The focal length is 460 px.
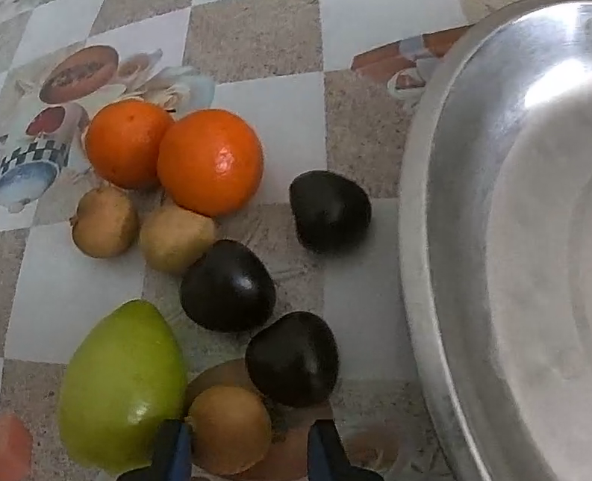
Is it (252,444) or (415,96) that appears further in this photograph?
(415,96)

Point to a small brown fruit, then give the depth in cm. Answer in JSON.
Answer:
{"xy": [230, 429], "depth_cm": 11.0}

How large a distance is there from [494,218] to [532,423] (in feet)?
0.213

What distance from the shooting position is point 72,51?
0.227 meters

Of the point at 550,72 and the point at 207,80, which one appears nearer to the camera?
the point at 550,72

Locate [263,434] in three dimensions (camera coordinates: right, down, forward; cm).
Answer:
(-0.8, 5.2, 11.5)

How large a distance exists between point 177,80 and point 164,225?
0.089 meters

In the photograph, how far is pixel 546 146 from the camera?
0.149 meters

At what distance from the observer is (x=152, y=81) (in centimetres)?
20.0

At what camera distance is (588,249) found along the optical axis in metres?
0.133

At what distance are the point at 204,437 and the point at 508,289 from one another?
10.0cm

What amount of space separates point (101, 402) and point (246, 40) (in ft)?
0.542

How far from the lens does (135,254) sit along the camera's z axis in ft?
0.537

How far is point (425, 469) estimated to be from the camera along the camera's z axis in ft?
0.383

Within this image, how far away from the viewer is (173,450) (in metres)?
0.093

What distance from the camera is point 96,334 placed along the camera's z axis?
0.121m

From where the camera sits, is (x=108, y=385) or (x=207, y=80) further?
(x=207, y=80)

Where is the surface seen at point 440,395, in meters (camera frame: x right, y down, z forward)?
(0.034, 0.034, 0.096)

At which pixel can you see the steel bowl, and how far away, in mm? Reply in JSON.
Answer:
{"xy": [441, 222], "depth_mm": 121}
